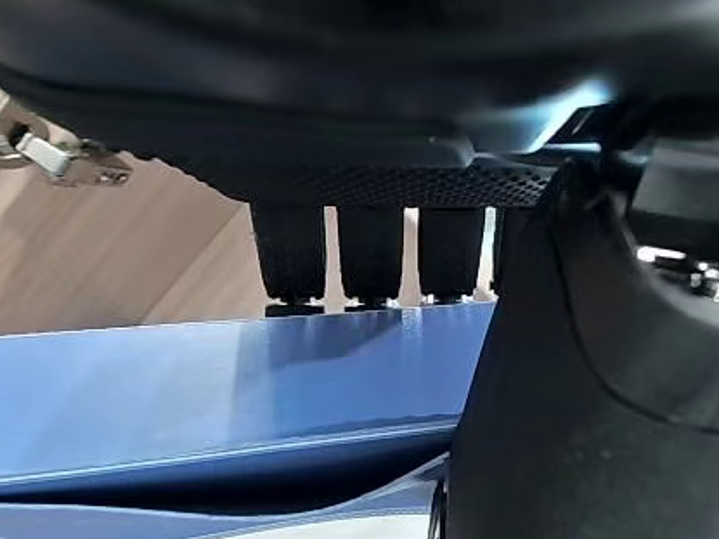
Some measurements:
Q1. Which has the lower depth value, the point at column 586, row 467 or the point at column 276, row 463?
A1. the point at column 586, row 467

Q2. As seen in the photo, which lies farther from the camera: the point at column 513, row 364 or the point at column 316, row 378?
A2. the point at column 316, row 378

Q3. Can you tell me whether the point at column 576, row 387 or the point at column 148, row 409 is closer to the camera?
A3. the point at column 576, row 387

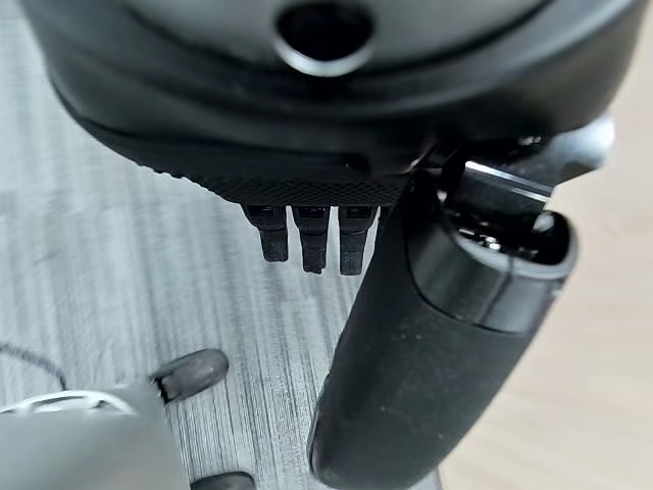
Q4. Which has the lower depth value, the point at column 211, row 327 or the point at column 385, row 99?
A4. the point at column 385, row 99

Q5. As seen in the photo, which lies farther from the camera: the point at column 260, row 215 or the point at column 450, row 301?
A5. the point at column 260, row 215

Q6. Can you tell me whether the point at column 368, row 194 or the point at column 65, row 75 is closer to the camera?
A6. the point at column 65, row 75

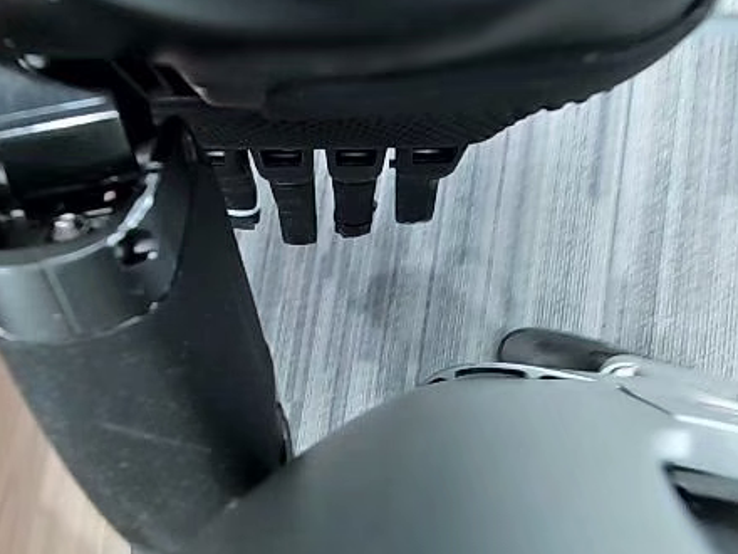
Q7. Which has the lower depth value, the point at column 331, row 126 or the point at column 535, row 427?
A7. the point at column 331, row 126

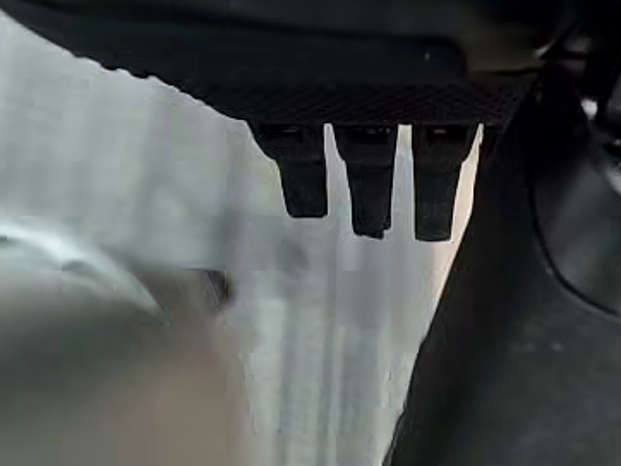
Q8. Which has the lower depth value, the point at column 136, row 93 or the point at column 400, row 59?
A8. the point at column 400, row 59

